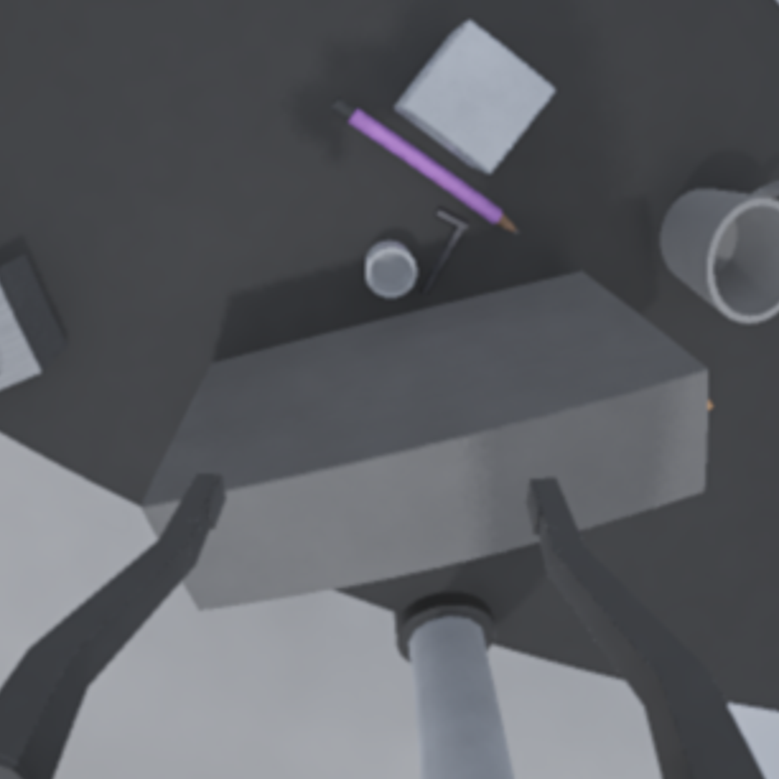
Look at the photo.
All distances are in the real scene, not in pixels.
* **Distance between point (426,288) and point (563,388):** 15 centimeters
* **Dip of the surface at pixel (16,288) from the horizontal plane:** 89 degrees
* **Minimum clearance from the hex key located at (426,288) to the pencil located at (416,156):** 1 centimeter
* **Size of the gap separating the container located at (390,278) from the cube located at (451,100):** 7 centimeters
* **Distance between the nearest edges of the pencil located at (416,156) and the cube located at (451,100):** 1 centimeter
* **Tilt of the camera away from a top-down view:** 26 degrees
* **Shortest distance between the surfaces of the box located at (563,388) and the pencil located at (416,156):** 3 centimeters
